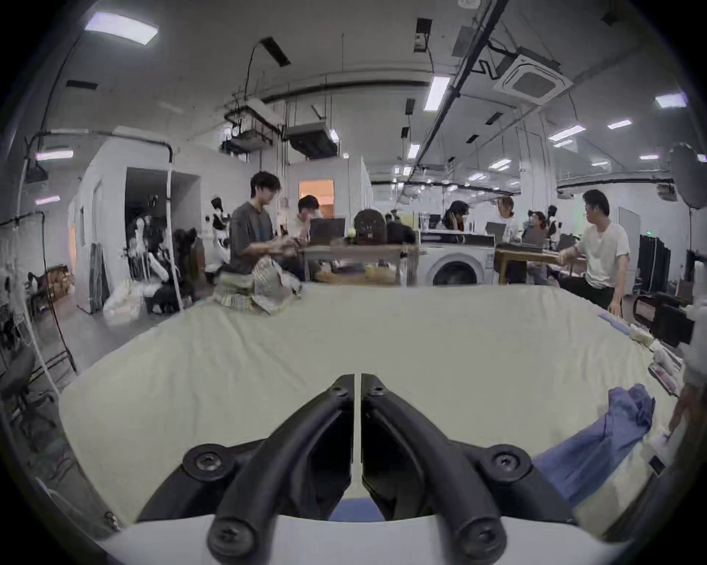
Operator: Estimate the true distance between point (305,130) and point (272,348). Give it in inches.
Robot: about 214.1 inches
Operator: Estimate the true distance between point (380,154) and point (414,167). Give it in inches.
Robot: about 52.7 inches
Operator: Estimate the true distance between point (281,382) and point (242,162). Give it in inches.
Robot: about 251.5 inches
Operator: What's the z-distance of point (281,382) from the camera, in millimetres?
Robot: about 357 millimetres
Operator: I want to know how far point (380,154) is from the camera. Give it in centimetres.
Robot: about 637.1 centimetres
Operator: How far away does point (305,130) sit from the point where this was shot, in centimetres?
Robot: about 414.3 centimetres
